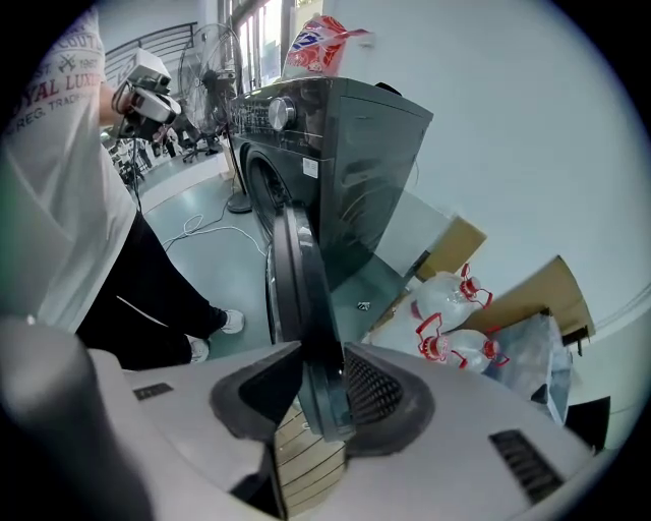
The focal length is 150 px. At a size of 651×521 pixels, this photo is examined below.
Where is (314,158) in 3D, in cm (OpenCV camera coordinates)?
(-1.8, -18.5, 23.6)

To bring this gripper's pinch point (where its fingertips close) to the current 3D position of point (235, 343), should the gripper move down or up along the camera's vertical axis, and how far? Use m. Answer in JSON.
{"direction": "down", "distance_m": 0.366}

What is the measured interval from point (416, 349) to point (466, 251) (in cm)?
64.3

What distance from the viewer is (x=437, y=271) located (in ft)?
2.780

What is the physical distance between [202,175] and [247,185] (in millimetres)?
1965

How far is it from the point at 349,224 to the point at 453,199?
63.7 centimetres

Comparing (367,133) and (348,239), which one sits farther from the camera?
(348,239)

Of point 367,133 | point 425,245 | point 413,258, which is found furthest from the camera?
point 413,258

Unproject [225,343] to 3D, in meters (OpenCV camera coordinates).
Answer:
(-0.536, 0.426, 0.687)

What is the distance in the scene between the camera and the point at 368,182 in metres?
0.365

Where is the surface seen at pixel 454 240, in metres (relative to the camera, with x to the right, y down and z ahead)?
(0.693, -0.127, 0.678)

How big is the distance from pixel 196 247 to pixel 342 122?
1317mm

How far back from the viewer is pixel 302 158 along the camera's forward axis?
25.4cm

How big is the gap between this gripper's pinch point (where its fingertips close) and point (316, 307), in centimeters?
2.2

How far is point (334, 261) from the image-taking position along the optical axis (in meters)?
0.560

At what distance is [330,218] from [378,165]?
19.1 cm

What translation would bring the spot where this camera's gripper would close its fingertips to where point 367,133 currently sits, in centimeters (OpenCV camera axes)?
(9.0, -30.8, 13.4)

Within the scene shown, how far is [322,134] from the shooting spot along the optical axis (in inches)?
7.78

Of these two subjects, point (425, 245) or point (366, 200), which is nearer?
point (366, 200)

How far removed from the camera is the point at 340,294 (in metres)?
0.855

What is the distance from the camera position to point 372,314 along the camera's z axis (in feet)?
2.649

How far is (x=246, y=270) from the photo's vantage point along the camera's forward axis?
930mm

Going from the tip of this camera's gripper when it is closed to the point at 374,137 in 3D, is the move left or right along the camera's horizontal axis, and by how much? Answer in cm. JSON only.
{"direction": "right", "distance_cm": 11.2}

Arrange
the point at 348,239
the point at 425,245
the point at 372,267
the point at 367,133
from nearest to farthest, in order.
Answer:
the point at 367,133, the point at 348,239, the point at 425,245, the point at 372,267

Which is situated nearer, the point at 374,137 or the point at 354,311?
the point at 374,137

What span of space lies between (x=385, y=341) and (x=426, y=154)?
34.58 inches

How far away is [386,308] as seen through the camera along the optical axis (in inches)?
32.66
